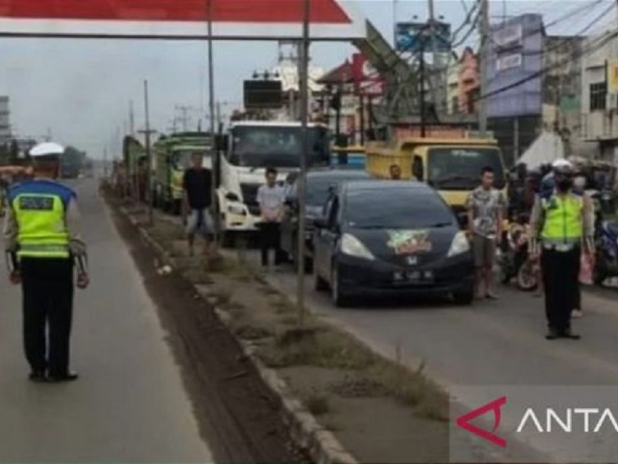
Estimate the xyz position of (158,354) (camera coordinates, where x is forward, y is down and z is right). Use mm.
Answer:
(12535, 1173, -1448)

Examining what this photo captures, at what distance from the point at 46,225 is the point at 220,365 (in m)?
2.26

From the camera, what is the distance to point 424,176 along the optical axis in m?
25.9

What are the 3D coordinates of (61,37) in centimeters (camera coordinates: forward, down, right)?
(3518, -524, -669)

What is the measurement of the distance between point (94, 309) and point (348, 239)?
338 cm

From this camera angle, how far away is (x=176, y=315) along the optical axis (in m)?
15.9

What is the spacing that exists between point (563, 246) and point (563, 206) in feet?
1.38

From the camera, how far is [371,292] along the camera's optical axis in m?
15.8

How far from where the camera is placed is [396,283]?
15724 millimetres

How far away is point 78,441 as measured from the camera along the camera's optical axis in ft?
27.4

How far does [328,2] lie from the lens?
34717 mm

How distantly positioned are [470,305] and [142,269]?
9079 mm

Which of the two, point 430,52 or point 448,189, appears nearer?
point 448,189

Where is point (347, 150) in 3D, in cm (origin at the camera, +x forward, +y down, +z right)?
(4000, -250, 117)

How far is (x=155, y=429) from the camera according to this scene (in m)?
8.78

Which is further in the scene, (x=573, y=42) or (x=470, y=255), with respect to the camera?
(x=573, y=42)

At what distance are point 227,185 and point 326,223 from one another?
38.5ft

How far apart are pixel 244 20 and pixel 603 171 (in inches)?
729

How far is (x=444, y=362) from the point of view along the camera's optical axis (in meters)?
11.4

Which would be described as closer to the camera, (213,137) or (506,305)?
(506,305)

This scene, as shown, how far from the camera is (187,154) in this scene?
49.9 meters

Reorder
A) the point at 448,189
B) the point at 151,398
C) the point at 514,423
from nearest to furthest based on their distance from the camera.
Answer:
the point at 514,423
the point at 151,398
the point at 448,189

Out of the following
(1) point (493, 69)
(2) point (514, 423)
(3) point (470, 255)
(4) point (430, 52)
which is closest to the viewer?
(2) point (514, 423)
